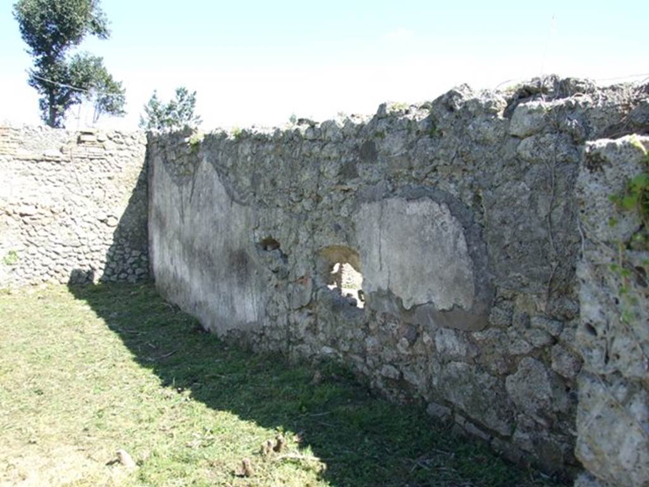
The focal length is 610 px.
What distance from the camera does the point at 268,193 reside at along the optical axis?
5293 mm

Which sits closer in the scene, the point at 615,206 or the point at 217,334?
the point at 615,206

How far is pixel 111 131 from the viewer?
31.0 feet

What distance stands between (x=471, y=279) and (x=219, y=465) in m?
1.71

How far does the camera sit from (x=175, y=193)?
301 inches

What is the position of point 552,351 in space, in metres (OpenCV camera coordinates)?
(1.08, 0.51, 2.89)

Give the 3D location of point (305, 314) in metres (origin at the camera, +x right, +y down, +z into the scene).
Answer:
(-0.15, 0.56, 4.87)

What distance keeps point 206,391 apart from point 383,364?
56.0 inches

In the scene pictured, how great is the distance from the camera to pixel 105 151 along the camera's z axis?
31.1 feet

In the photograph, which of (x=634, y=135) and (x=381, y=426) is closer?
(x=634, y=135)

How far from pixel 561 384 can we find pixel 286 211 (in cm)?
277

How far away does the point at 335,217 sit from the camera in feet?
14.7

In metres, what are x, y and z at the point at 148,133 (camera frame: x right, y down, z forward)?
(-2.74, -1.71, 9.52)

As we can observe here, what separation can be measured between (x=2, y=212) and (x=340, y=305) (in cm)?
639

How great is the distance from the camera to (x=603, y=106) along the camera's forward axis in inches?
106

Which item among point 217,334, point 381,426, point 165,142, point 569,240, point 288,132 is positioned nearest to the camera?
point 569,240

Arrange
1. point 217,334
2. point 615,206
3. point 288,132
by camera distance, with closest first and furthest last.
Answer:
point 615,206 → point 288,132 → point 217,334

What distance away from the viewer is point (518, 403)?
3082 mm

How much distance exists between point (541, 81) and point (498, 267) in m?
0.95

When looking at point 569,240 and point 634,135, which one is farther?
point 569,240

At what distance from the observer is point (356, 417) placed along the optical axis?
3.74 meters

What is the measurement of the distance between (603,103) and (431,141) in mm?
1087

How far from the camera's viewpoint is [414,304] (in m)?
3.76
